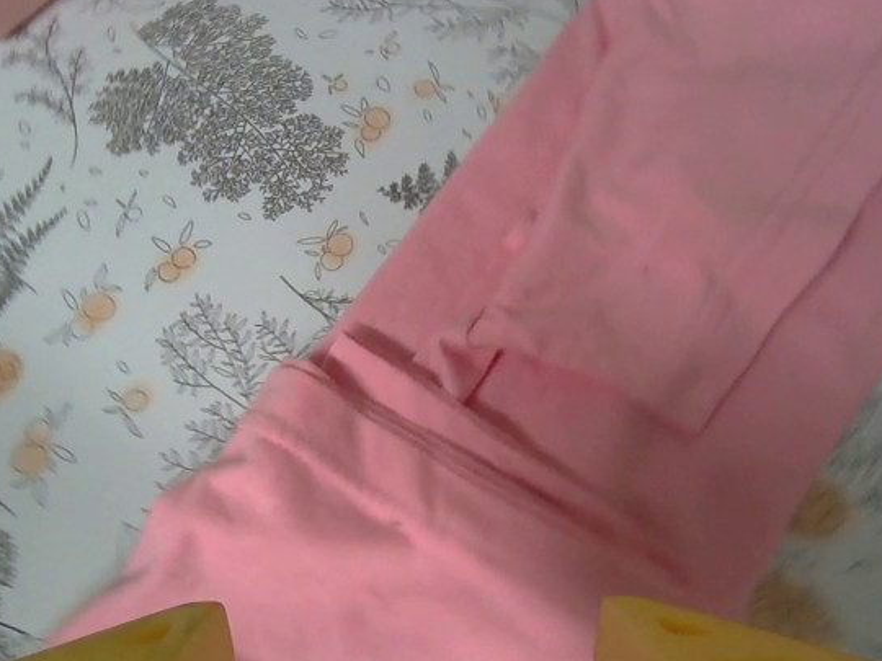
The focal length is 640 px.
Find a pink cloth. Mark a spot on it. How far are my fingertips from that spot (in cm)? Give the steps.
Where the fingertips would meet: pixel (414, 629), depth ≈ 9.3 cm
Pink cloth: pixel (410, 529), depth ≈ 19.2 cm
Ahead = object depth - fingertip depth = 19.2 - 9.3 = 9.9 cm
Right of the fingertips ≈ 0.0 cm
Down from the fingertips ≈ 0.7 cm
Distance = sqrt(ahead^2 + right^2 + down^2) = sqrt(9.9^2 + 0.0^2 + 0.7^2) = 9.9 cm
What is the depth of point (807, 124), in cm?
22.9
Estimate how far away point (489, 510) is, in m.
0.191
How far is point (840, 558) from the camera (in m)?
0.194
